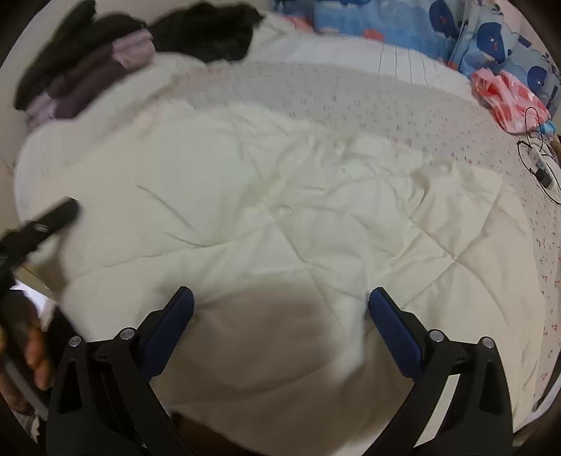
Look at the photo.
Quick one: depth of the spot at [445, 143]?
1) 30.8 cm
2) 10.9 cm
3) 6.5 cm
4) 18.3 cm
1
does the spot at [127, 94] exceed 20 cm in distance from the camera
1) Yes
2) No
1
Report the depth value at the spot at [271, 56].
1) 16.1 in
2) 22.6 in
2
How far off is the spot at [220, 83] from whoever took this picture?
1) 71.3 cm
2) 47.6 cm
2
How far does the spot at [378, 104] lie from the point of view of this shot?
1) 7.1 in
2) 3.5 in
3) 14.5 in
3
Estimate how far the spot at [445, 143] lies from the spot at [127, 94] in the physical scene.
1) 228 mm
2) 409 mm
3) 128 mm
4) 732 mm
4
